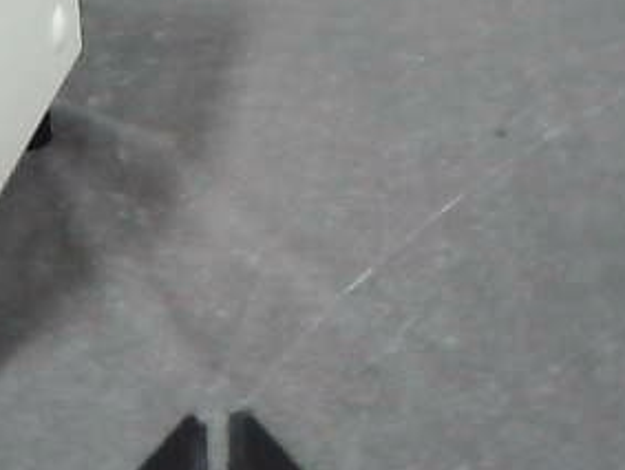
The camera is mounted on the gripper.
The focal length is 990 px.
Tell me: the point at (x=308, y=221) or the point at (x=520, y=367), which is nearer the camera?
Answer: point at (x=520, y=367)
Estimate depth: the point at (x=553, y=144). Give it in centimeters. Just the number.
Answer: 44.7
Let me know the depth of the point at (x=551, y=424). Give it in centimeters. Just the number.
Answer: 30.4
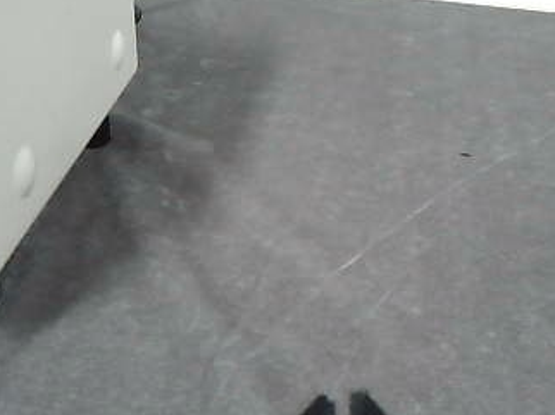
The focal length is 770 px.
Tell me: the point at (x=412, y=393) or the point at (x=436, y=293), which is nearer the camera?
Answer: point at (x=412, y=393)
Estimate depth: the point at (x=552, y=21). Give it in centimeters. Just the number.
Answer: 66.6
Let me know the depth of the point at (x=223, y=300). Give it in centimeters. Just the number.
Answer: 32.4
